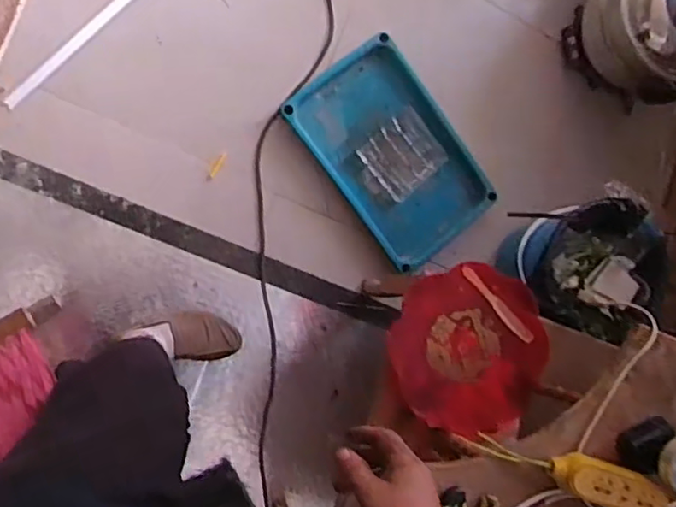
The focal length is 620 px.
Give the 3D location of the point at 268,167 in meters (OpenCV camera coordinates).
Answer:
(-0.140, -0.174, 1.239)

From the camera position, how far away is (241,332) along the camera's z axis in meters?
1.246

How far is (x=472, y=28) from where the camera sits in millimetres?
1296

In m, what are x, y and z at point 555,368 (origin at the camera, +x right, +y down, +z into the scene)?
(0.393, 0.207, 1.131)

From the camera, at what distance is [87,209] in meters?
1.175

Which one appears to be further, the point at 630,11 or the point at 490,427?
the point at 630,11

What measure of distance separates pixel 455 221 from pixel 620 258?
0.319 m

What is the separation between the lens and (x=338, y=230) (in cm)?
127.1

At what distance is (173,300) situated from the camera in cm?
120.7

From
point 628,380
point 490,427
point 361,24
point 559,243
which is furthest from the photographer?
point 361,24

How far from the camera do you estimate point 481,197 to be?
1.286 meters

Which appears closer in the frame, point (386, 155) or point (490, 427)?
point (490, 427)

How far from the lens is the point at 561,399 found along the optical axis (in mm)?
957

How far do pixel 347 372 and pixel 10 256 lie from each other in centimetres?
68.6

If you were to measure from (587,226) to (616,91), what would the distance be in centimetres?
31.9

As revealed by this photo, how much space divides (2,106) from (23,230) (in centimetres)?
23.2

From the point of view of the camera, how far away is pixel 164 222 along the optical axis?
1202 mm

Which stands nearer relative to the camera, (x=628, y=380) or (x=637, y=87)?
(x=628, y=380)

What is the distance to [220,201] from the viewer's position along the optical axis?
48.01 inches

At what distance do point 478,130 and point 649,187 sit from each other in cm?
38.4

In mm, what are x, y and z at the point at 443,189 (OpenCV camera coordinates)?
(217, -133, 1288)

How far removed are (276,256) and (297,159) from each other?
7.97 inches

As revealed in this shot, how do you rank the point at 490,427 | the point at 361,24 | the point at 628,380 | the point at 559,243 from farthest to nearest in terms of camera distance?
the point at 361,24, the point at 559,243, the point at 490,427, the point at 628,380
